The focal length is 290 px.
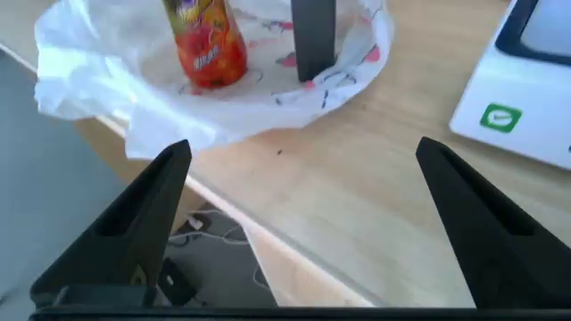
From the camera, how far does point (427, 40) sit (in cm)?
26.8

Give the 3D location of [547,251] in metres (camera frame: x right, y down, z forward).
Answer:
(0.066, 0.023, 0.072)

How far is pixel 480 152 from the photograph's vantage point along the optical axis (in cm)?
20.3

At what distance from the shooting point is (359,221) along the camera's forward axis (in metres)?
0.183

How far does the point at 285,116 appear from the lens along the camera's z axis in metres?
0.207

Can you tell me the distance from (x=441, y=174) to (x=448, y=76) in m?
0.170

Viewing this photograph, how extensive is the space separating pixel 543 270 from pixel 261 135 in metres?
0.195

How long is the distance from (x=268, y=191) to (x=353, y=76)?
109 millimetres

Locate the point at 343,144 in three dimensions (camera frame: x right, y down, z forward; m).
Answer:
(0.046, -0.013, 0.221)

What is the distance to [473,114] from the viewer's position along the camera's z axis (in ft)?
0.633

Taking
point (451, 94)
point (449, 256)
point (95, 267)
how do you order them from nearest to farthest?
point (95, 267)
point (449, 256)
point (451, 94)

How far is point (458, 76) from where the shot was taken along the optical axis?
0.236 m

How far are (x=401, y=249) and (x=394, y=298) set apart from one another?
28 millimetres

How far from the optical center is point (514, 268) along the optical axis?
7.1 cm

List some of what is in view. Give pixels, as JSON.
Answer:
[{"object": "pump bottle", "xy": [314, 36]}, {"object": "scanner", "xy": [526, 98]}, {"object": "bag", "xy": [89, 72]}, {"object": "tea bottle", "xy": [210, 45]}]

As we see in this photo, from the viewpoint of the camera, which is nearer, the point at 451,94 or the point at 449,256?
the point at 449,256

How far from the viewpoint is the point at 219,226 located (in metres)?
1.318

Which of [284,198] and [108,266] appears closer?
[108,266]
